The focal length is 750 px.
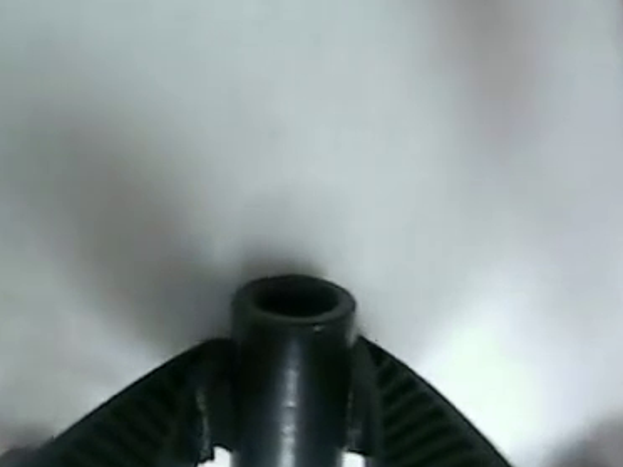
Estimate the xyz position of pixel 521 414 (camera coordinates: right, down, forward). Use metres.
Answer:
(0.043, 0.037, 0.154)

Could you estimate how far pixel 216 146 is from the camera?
4.96 inches

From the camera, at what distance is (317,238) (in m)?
0.135

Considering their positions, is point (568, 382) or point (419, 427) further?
point (568, 382)

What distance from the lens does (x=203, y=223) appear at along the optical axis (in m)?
0.131

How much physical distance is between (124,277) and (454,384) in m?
0.067

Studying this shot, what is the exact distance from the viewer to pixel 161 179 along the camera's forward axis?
12.7cm

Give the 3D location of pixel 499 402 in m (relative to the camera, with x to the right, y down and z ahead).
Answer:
(0.038, 0.034, 0.153)

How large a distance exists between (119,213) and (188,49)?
1.18 inches

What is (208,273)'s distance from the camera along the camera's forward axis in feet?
0.441

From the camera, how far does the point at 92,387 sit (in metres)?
0.139

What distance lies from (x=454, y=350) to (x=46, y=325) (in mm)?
77

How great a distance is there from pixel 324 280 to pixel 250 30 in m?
0.045

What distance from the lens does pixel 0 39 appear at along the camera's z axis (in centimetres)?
11.5

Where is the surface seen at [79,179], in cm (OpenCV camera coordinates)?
(-3.9, -0.9, 12.5)

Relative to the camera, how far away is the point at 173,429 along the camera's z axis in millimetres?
106

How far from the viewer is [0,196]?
12.4cm

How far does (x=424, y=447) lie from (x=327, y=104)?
0.057 metres

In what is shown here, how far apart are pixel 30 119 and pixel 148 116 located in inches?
0.73
